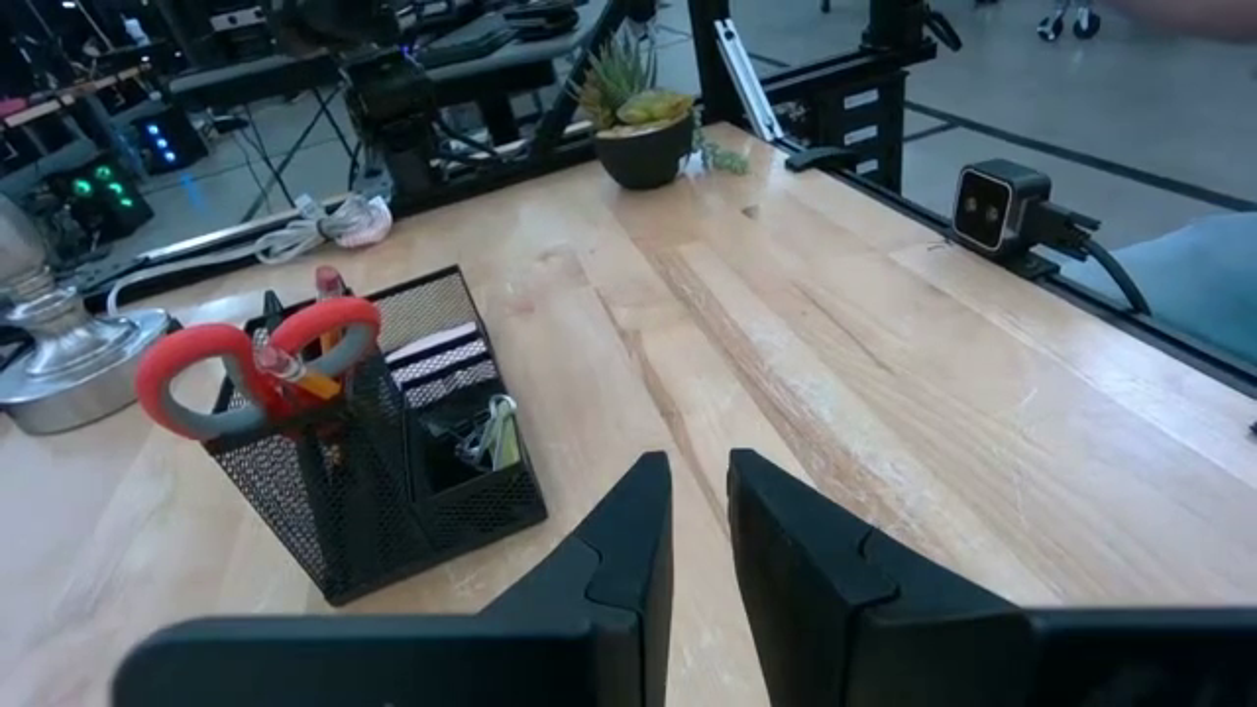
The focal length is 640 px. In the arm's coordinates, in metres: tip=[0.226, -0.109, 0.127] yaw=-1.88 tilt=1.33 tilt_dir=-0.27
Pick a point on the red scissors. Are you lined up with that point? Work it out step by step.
Red scissors: at (346, 315)
Where the gripper would land, going straight down: below the picture
Error right in the picture ≈ -0.105 m
Error up in the picture ≈ 0.096 m
Picture right, in the arm's axes = (cos(yaw), sin(yaw)) = (cos(-1.88), sin(-1.88)) = (-0.304, -0.953)
Picture up, in the arm's axes = (-sin(yaw), cos(yaw)) = (0.953, -0.304)
Move = error right * picture right + error up * picture up = -0.105 * (-0.304, -0.953) + 0.096 * (0.953, -0.304) = (0.123, 0.071) m
Goal = tip + move = (0.226, -0.109) + (0.123, 0.071) = (0.349, -0.038) m
Distance to move = sqrt(0.123^2 + 0.071^2) = 0.142 m
Lined up (within 0.02 m)? 0.142 >= 0.02, so no
